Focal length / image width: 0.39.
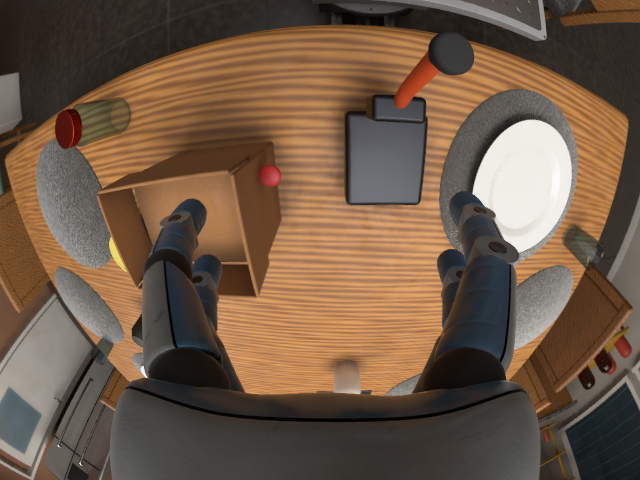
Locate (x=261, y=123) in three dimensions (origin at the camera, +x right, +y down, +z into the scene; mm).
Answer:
(-84, -167, 329)

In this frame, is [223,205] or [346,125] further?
[346,125]

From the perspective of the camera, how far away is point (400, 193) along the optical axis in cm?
33.0

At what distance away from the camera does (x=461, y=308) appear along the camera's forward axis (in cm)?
5.4

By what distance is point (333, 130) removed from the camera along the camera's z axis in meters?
0.333

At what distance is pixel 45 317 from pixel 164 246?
3768 millimetres

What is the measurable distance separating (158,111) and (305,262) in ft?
1.207

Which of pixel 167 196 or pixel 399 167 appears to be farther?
pixel 399 167

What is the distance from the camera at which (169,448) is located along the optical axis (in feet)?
0.073

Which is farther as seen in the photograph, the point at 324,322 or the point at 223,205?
the point at 324,322

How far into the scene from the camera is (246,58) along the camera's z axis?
279 millimetres

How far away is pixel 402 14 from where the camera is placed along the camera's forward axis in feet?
2.199

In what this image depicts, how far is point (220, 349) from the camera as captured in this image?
8.9 centimetres

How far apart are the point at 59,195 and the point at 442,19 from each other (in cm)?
151.1

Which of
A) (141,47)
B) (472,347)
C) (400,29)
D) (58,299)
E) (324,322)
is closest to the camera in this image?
(472,347)

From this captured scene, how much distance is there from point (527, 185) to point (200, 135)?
0.562m

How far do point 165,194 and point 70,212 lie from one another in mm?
455

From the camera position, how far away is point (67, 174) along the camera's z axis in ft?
1.162

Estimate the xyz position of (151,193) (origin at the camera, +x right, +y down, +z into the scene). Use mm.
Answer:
(-208, -57, 260)

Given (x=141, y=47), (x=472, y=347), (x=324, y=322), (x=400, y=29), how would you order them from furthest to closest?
(x=141, y=47), (x=324, y=322), (x=400, y=29), (x=472, y=347)

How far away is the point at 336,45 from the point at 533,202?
43.6 centimetres

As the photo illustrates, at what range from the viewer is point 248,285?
10.65 inches

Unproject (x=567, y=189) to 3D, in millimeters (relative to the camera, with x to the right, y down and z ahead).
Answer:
(489, -100, 320)
